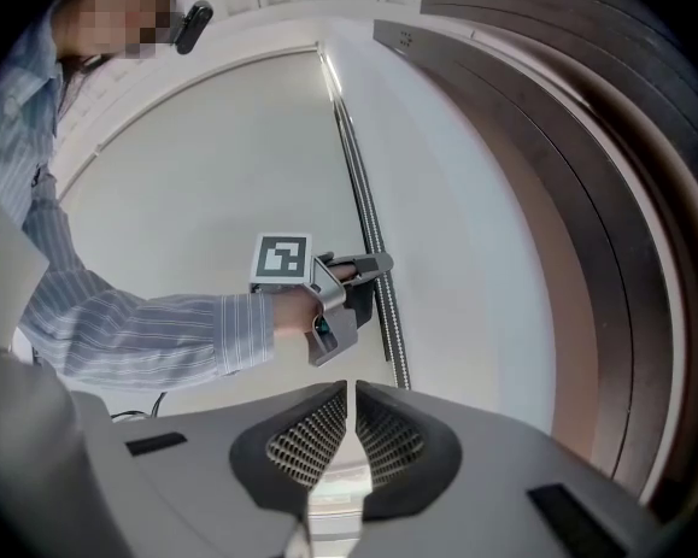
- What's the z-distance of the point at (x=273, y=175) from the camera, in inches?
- 17.7 in
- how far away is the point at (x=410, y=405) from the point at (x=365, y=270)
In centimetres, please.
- 18.6 cm
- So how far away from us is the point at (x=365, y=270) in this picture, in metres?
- 0.241 m
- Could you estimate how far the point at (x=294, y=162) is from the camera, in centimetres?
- 46.6 cm
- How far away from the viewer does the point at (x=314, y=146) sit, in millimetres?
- 485 mm
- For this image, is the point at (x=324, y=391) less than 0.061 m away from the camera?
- No
